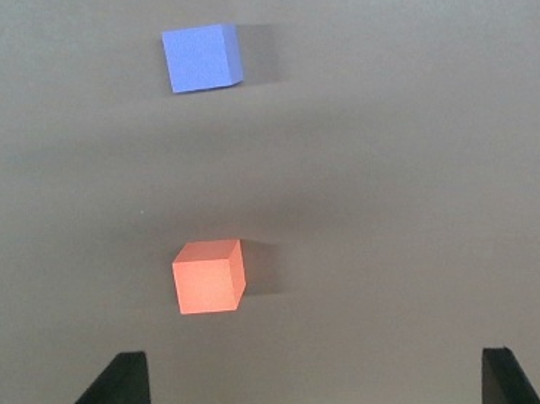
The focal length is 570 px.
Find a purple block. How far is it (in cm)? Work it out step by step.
Location: (202, 59)
Endpoints: (198, 27), (207, 89)
Span in the image = sqrt((207 - 198)^2 + (89 - 27)^2) = 63 px
Actual span ≈ 6.1 cm
Depth = focal length * actual span / span in the image = 570 * 6.1 / 63 = 55.2 cm
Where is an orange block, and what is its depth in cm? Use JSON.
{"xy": [208, 275], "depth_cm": 61.0}
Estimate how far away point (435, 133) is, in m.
0.628
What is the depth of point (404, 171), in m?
0.639
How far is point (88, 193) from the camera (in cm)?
65.4
